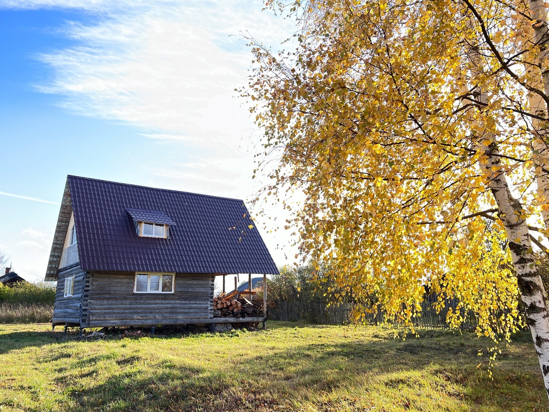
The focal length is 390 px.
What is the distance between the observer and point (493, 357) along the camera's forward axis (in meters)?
6.43

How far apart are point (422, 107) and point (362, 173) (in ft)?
3.60

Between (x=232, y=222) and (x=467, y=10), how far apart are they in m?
17.8

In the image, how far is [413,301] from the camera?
768 cm

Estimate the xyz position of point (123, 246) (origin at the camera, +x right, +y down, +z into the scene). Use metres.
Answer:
(-6.64, 1.78, 16.98)

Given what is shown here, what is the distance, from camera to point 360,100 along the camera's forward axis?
12.5ft

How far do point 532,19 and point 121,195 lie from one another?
1852 cm

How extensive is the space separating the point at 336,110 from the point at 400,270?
2160 mm

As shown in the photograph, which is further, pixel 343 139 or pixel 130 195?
pixel 130 195

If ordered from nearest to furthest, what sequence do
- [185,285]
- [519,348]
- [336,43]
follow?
[336,43], [519,348], [185,285]

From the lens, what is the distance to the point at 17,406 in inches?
270

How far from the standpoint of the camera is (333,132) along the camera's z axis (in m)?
3.85

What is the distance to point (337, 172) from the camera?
162 inches

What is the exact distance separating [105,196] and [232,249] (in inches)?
262

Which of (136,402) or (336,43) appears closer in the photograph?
(336,43)

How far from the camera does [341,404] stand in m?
6.05

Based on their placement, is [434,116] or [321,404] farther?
[321,404]

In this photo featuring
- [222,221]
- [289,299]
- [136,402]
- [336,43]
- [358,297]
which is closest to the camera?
[336,43]

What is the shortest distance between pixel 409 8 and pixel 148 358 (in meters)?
9.51

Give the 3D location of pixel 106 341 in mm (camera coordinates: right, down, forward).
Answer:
(-6109, 4922, 14050)

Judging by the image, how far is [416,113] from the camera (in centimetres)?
350

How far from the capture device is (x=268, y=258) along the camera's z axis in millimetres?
19855

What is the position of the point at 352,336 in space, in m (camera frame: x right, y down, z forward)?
(3.12, 5.18, 15.37)
